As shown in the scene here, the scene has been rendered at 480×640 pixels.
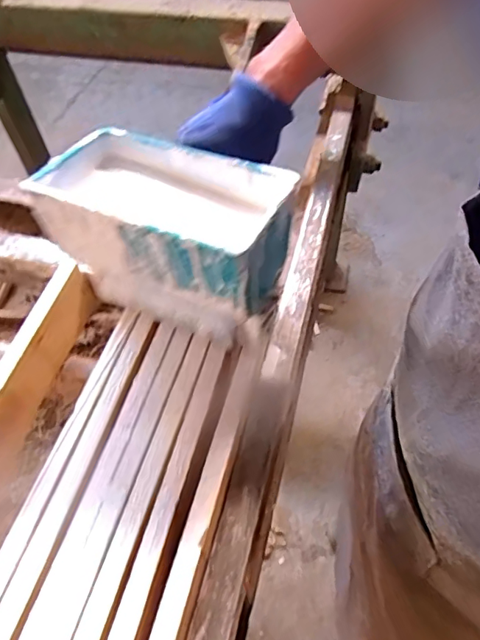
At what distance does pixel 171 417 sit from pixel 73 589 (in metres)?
0.143

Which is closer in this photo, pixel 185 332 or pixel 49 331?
pixel 185 332

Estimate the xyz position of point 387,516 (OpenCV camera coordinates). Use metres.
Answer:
(0.152, 0.202, 0.488)

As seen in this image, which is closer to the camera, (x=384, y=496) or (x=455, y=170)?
(x=384, y=496)

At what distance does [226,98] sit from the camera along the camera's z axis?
40.7 cm

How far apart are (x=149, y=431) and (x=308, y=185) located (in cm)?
46.8

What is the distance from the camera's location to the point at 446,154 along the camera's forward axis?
197.5 centimetres

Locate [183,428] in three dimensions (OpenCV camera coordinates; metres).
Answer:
(-0.048, 0.092, 0.404)

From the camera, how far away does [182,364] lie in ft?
1.438

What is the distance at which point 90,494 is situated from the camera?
0.375 m

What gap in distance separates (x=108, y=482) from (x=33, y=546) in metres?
0.068

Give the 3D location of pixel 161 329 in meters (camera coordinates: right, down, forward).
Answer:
(-0.075, 0.009, 0.457)

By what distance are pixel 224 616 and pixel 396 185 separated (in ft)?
6.085

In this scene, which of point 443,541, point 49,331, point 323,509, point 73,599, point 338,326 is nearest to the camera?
point 73,599

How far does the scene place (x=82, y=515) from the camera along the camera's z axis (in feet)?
1.200

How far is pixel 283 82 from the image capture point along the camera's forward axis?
391 mm

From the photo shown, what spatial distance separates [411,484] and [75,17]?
0.947 m

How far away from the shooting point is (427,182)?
1934 mm

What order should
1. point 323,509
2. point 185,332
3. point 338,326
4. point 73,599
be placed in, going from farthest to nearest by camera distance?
point 338,326, point 323,509, point 185,332, point 73,599

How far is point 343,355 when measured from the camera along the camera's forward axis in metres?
1.486

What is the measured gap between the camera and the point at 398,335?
149.1 centimetres

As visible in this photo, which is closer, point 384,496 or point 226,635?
point 226,635

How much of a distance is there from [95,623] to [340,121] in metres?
0.718
